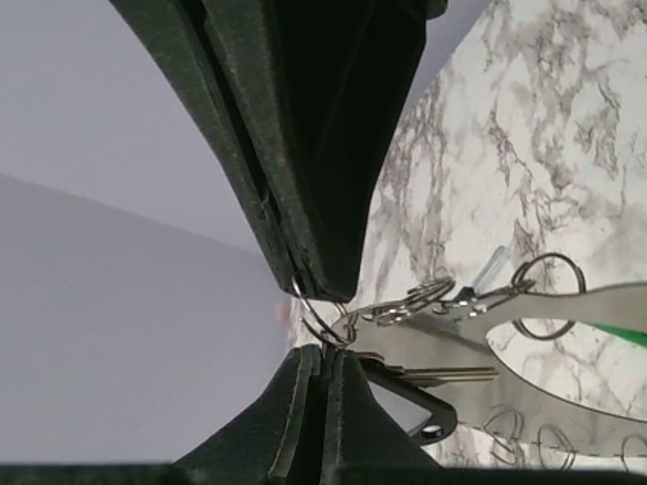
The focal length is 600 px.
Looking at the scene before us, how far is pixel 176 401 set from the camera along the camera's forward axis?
2.644 ft

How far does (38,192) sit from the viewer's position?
91.1 centimetres

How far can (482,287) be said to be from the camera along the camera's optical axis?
504 mm

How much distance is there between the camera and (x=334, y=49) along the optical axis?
0.150 metres

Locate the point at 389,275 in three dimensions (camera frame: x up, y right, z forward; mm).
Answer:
(-38, 76, 680)

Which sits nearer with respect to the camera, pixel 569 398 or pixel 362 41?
pixel 362 41

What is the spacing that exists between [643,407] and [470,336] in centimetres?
22.3

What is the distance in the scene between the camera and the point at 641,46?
425mm

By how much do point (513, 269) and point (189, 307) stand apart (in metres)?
0.565

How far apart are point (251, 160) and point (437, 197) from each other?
0.506 metres

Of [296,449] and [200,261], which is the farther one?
[200,261]

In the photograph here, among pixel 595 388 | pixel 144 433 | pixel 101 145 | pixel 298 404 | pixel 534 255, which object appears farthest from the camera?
pixel 101 145

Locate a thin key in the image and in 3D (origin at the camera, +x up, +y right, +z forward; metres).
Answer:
(447, 371), at (-0.037, 0.036, 0.168)

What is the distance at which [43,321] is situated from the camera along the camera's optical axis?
2.607 ft

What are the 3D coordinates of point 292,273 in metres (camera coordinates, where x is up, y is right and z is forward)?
(-0.008, -0.008, 0.156)

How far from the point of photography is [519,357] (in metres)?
0.435

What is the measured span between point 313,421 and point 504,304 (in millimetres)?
89

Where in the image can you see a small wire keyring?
[325,321]

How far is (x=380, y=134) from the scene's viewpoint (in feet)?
0.545
